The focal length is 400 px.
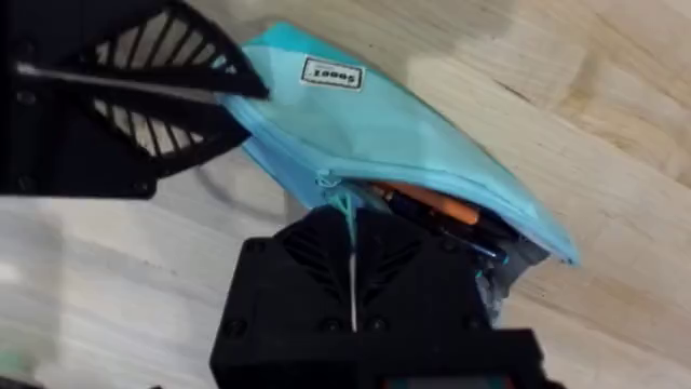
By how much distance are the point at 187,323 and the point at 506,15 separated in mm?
322

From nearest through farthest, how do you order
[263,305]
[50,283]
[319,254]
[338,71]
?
[263,305], [319,254], [338,71], [50,283]

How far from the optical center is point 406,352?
0.350 ft

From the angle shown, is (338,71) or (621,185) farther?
(621,185)

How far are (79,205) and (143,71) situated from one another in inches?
6.66

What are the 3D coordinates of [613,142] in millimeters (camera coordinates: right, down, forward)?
(192, -34, 287)

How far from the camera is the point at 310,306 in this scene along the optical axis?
13.8 cm

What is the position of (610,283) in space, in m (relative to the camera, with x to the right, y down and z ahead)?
(0.219, 0.080, 0.332)

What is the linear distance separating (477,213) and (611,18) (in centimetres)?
15.5

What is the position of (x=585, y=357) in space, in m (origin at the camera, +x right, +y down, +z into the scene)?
(0.214, 0.154, 0.359)

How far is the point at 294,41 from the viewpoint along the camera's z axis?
22.2 cm

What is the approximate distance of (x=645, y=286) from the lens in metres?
0.336

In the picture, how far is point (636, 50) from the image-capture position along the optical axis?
0.266m

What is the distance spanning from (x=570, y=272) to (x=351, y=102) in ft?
0.792

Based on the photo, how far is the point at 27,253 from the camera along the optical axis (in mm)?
282

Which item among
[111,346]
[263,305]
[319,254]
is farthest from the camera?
[111,346]

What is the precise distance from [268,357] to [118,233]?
22.6 cm

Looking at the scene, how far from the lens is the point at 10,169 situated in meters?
0.133

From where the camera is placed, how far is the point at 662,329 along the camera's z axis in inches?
13.93

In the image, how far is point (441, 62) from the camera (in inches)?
10.18

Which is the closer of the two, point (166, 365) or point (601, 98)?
point (601, 98)

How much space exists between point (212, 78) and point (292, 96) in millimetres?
41

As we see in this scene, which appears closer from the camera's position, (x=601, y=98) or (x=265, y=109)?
(x=265, y=109)
